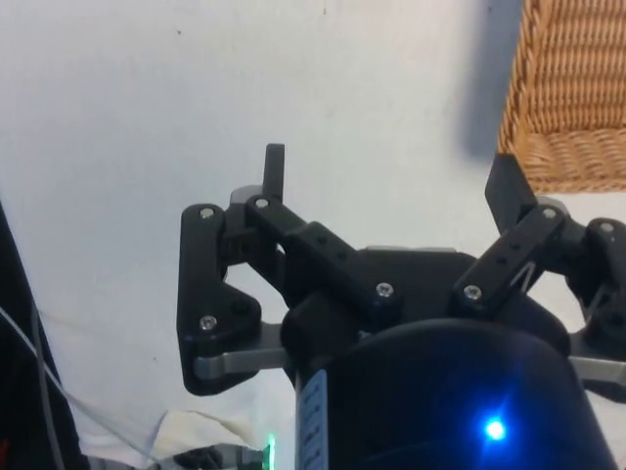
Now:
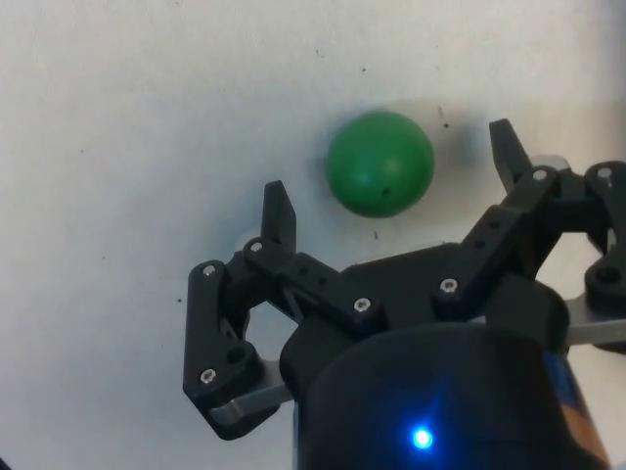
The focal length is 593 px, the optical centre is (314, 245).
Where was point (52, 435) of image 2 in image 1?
[40, 139]
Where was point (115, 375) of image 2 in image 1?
[112, 91]
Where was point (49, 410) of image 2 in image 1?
[47, 114]
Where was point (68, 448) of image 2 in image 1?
[48, 156]
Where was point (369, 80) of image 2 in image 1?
out of view
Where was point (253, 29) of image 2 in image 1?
out of view
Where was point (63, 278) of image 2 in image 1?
out of view
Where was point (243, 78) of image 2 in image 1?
out of view
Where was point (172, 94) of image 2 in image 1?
out of view
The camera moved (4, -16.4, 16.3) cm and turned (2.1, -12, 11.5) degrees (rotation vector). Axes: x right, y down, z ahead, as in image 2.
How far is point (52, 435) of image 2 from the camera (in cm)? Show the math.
In image 1: (40, 139)
Lens distortion: small
Without the rotation = (40, 139) rotated by (-2.1, 12, -11.5) degrees = (167, 208)
Shift in y = 208 - 435 = -227 px
Pixels from centre = 208 - 245 = -37 px
Depth = (focal length × move down - pixels from centre × move ahead) / shift = (593 × (-16.4) - (-37) × 16.3) / (-227) = (-9725.2 - (-603.1)) / (-227) = -9122.1 / (-227) = 40.2 cm
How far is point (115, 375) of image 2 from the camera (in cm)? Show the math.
In image 1: (112, 91)
Lens distortion: small
Without the rotation = (112, 91) rotated by (-2.1, 12, -11.5) degrees = (221, 150)
Shift in y = 150 - 375 = -225 px
Pixels from centre = 150 - 245 = -95 px
Depth = (focal length × move down - pixels from centre × move ahead) / shift = (593 × (-16.4) - (-95) × 16.3) / (-225) = (-9725.2 - (-1548.5)) / (-225) = -8176.7 / (-225) = 36.3 cm
